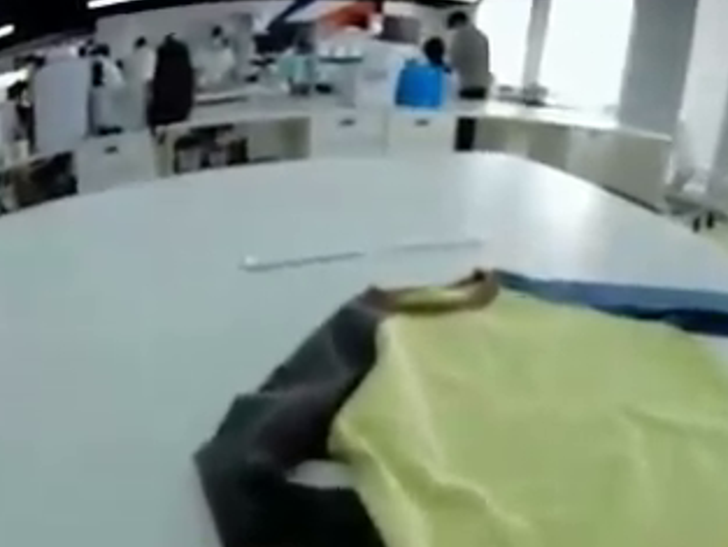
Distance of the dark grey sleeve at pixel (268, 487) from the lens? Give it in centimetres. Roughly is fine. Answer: It's roughly 24 centimetres from the lens.
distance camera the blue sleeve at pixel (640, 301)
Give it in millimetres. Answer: 435 millimetres from the camera.
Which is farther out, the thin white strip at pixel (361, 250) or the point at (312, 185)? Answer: The point at (312, 185) is deeper.
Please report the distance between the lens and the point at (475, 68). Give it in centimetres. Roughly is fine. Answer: Roughly 424 centimetres from the viewpoint.
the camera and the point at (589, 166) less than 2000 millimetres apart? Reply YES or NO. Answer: NO
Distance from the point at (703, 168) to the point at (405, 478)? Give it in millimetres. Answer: Straight line: 4270 millimetres.
